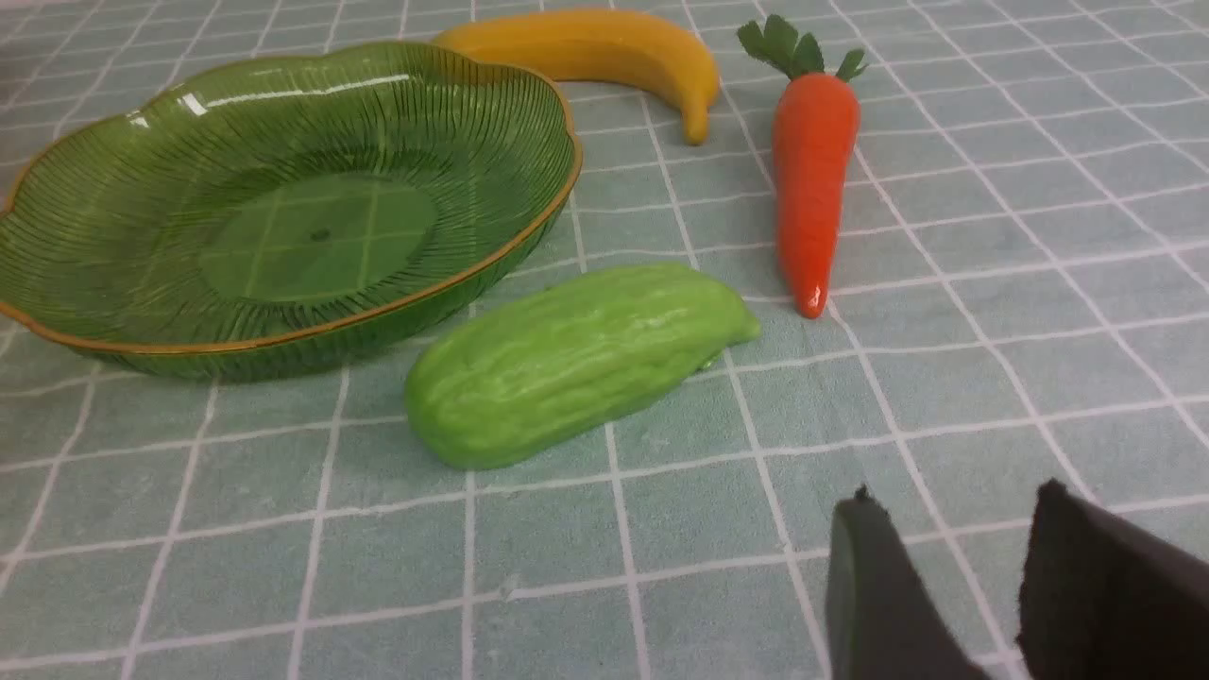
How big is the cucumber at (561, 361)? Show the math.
Physical size ≈ 11.7 cm
Opposite edges: (411, 426), (730, 289)
Size in pixels = √((730 - 411)² + (426 - 289)²) = 347 px
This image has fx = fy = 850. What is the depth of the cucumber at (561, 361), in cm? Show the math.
Distance from the camera = focal length · physical size / size in pixels = 850 · 11.7 / 347 = 28.7 cm
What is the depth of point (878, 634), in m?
0.083
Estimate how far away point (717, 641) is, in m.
0.235
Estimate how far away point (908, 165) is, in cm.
41.4
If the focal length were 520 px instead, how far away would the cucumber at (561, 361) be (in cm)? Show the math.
Distance from the camera = focal length · physical size / size in pixels = 520 · 11.7 / 347 = 17.5 cm
